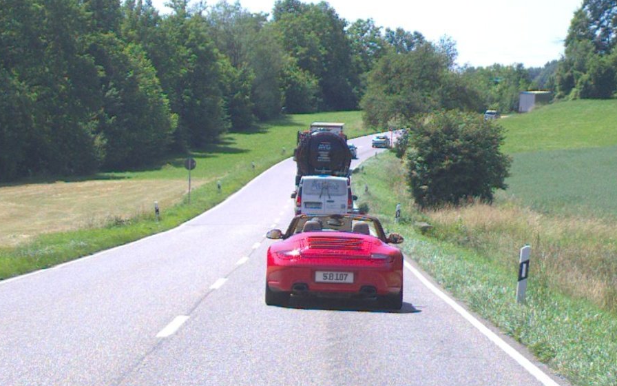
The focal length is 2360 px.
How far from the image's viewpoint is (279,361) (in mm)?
21464

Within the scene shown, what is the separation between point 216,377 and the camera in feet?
63.9

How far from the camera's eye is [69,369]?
1990 cm

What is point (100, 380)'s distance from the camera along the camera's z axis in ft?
62.7

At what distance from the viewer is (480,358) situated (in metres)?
22.9
